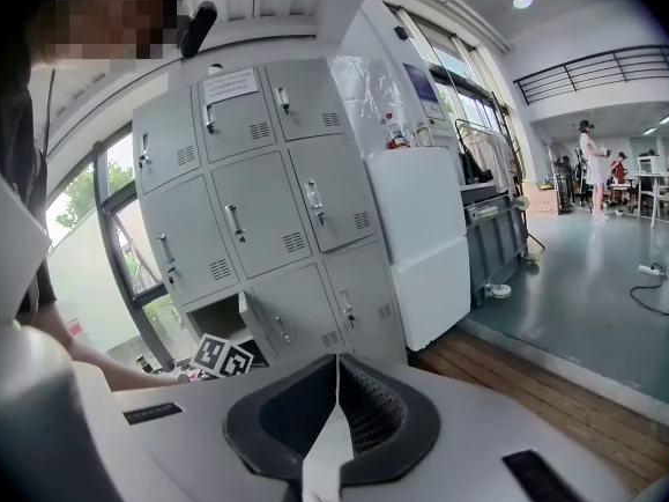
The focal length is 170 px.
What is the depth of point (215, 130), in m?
0.464
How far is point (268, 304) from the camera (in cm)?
63.9
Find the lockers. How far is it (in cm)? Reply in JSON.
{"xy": [265, 201], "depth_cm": 57.9}
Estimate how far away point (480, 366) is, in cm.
69.2
